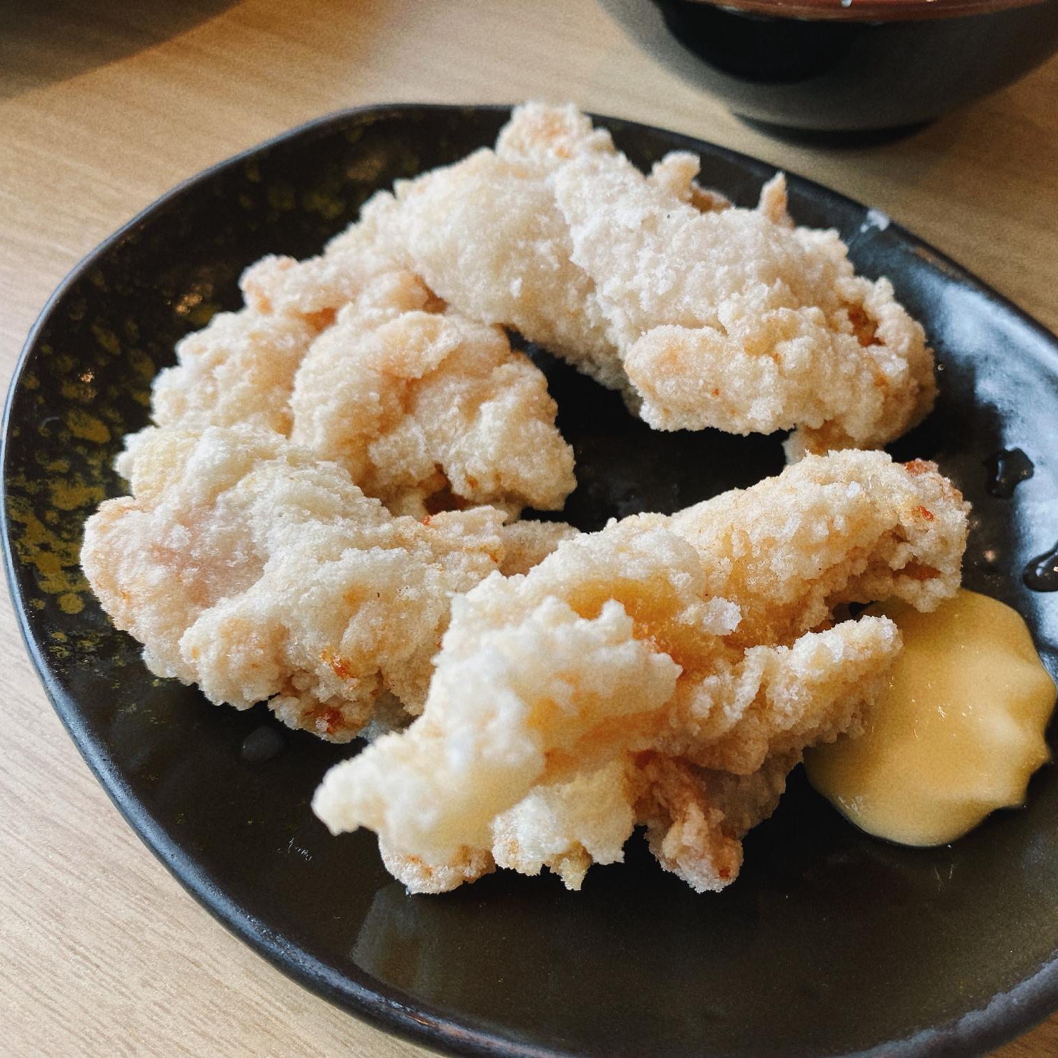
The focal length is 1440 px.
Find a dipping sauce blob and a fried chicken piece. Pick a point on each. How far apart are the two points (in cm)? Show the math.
Dipping sauce blob: at (944, 726), depth ≈ 22.1 cm
Fried chicken piece: at (657, 671), depth ≈ 19.4 cm
Difference in the image plane ≈ 4.6 cm
Depth difference = 22.1 − 19.4 = 2.7 cm
Distance = √(difference in the image plane² + depth difference²) = √(4.6² + 2.7²) = 5.3 cm
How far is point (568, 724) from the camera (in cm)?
18.7
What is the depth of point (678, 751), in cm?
21.0
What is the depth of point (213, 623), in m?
0.214
